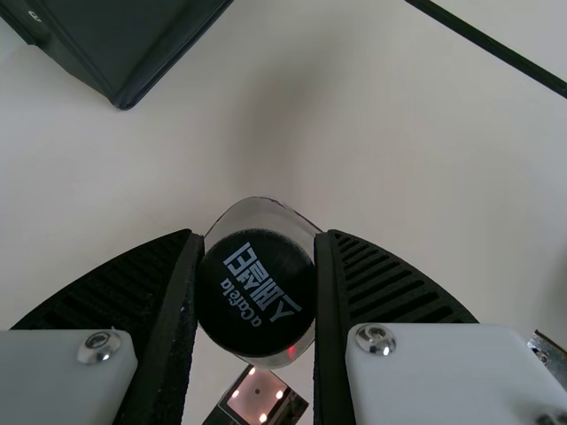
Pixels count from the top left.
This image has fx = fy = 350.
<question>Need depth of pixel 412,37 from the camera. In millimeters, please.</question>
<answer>About 353 millimeters.</answer>
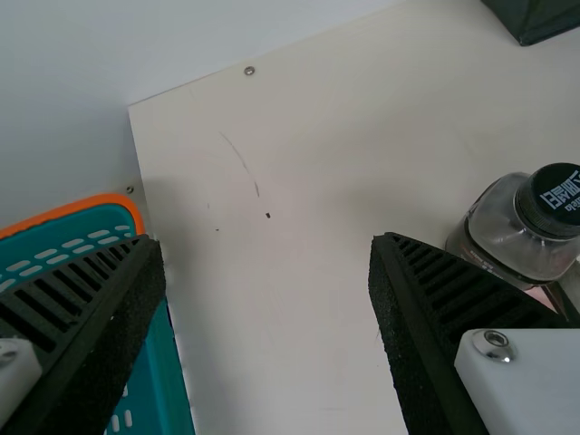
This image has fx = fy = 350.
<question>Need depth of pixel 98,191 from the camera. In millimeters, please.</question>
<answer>About 598 millimeters.</answer>
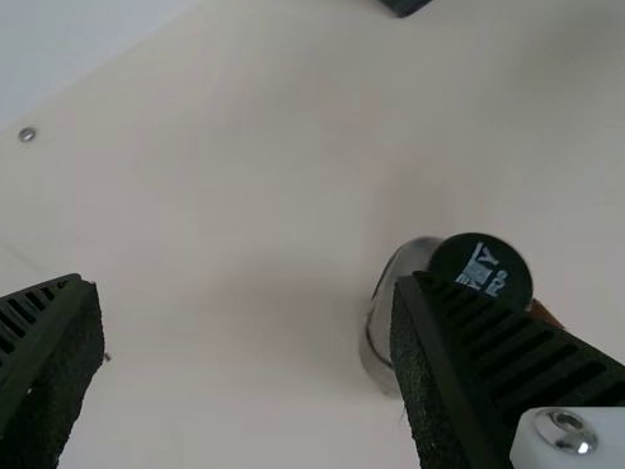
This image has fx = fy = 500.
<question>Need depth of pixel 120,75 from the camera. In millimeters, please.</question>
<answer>About 422 millimeters.</answer>
